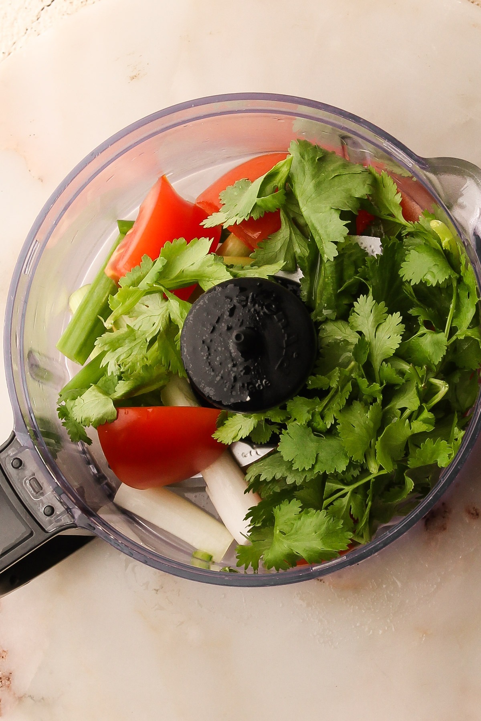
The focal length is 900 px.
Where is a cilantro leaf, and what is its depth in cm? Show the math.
Position in the image: (325, 192)
Edge pixels: (315, 146), (337, 252)
Size in pixels = sqrt((337 - 315)^2 + (252 - 146)^2) = 108 px
Real size ≈ 3.3 cm
Depth = focal length * real size / size in pixels = 900 * 3.3 / 108 = 27.5 cm
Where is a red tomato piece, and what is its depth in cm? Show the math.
Position in the image: (160, 443)
Edge pixels: (102, 449), (225, 446)
Size in pixels = sqrt((225 - 102)^2 + (449 - 446)^2) = 123 px
Real size ≈ 3.9 cm
Depth = focal length * real size / size in pixels = 900 * 3.9 / 123 = 28.5 cm
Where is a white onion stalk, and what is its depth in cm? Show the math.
Position in the image: (219, 473)
Edge pixels: (173, 378), (248, 542)
Size in pixels = sqrt((248 - 173)^2 + (542 - 378)^2) = 180 px
Real size ≈ 5.9 cm
Depth = focal length * real size / size in pixels = 900 * 5.9 / 180 = 29.5 cm
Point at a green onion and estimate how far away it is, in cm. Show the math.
Position in the image: (90, 311)
Edge pixels: (71, 359), (129, 220)
Size in pixels = sqrt((129 - 71)^2 + (359 - 220)^2) = 151 px
Real size ≈ 5.1 cm
Depth = focal length * real size / size in pixels = 900 * 5.1 / 151 = 30.4 cm
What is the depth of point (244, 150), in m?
0.33
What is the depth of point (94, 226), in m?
0.33
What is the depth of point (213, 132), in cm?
31.5
